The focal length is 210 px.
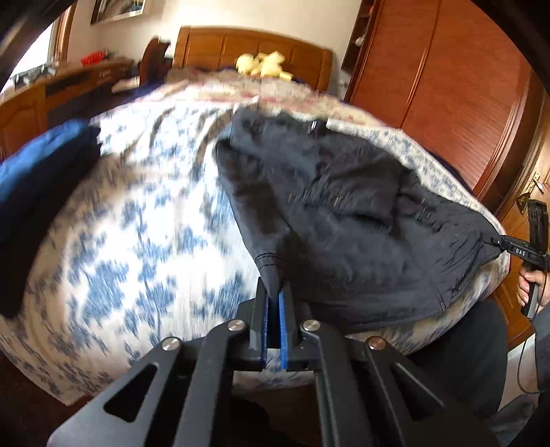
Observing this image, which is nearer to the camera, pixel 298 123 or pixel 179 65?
pixel 298 123

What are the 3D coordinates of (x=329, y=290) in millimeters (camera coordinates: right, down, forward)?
(53, 58, 186)

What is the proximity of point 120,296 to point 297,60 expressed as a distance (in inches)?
84.56

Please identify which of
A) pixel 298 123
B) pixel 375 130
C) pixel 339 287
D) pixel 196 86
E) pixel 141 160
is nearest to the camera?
pixel 339 287

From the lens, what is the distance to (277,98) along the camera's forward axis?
1052 mm

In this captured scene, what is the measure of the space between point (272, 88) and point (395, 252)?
1494mm

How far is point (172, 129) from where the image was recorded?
1.425 ft

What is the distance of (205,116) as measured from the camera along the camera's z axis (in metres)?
0.525

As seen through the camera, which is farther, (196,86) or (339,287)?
(196,86)

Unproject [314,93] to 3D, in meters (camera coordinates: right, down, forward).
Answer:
(0.334, -1.112, 1.464)

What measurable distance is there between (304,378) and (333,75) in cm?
241.2

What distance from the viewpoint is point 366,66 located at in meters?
1.268

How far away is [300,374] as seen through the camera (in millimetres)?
152

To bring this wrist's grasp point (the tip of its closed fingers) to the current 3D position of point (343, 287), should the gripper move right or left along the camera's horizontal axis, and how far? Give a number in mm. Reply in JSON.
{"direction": "right", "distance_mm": 68}

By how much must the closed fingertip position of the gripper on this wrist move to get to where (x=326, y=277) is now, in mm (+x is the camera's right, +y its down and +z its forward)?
(52, 12, 65)

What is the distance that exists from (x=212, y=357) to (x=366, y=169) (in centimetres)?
40.5

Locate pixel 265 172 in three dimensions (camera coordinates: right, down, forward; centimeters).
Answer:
(-1.3, -9.2, 33.6)

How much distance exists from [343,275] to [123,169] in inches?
14.53

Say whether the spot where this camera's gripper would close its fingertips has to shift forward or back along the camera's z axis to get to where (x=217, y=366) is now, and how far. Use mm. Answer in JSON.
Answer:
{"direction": "back", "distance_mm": 76}

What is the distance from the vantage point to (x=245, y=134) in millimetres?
404

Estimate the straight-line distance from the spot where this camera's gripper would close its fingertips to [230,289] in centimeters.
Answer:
4.9

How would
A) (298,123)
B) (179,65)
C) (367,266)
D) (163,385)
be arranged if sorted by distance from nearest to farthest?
(163,385) < (367,266) < (298,123) < (179,65)

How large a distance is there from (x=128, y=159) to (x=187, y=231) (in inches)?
9.73

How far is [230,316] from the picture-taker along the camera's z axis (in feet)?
0.488

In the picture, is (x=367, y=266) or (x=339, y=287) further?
(x=367, y=266)

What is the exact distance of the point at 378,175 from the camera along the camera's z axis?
378 mm

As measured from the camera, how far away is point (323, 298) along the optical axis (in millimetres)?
180
